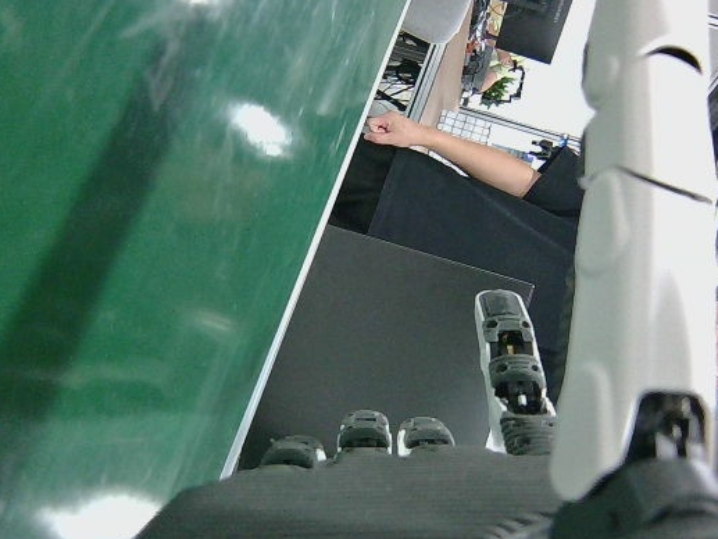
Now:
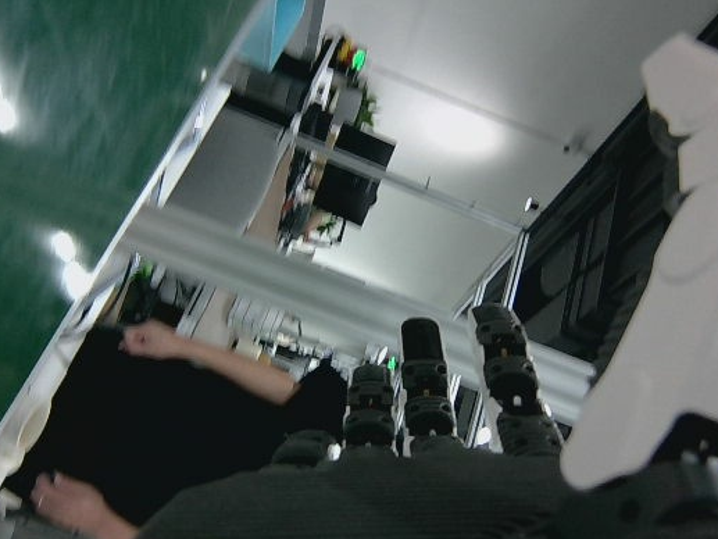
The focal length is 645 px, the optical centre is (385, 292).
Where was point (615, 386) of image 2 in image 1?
on the gripper
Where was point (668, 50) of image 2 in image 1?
moved
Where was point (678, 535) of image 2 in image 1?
on the gripper
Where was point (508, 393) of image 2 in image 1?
on the gripper
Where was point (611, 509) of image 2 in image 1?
on the gripper
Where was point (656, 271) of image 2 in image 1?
on the gripper
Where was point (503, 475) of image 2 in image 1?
on the gripper
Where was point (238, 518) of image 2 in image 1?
on the gripper
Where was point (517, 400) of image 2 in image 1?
on the gripper
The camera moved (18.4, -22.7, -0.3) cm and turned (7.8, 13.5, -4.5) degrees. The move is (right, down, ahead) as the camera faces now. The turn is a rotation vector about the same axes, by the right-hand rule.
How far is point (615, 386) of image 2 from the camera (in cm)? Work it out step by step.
Same point in image 1: it moves with the camera, so can't triangulate
Depth ~ 7.8 cm
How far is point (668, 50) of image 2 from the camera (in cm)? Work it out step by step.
Same point in image 1: it moved, so can't triangulate
Depth ~ 10.4 cm
